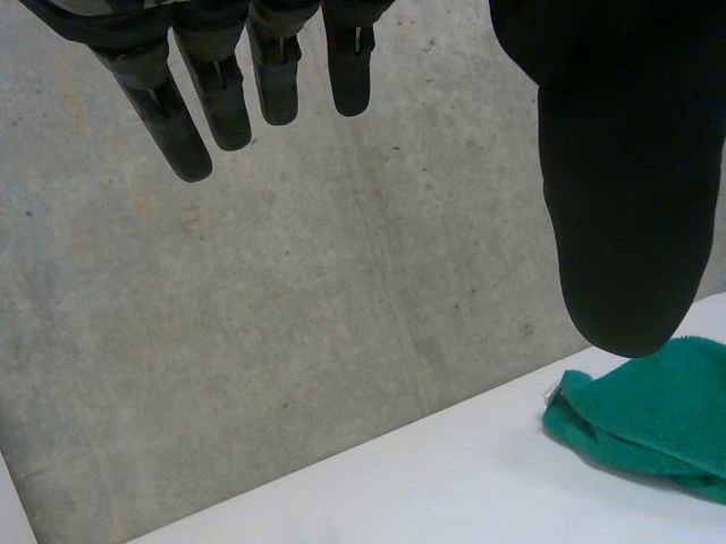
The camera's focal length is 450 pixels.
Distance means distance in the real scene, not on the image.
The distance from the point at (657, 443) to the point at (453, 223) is 16.4 inches.
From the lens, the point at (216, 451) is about 25.5 inches away.
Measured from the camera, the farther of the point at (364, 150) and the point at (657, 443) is the point at (364, 150).
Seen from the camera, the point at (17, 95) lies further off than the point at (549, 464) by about 3.2 inches.
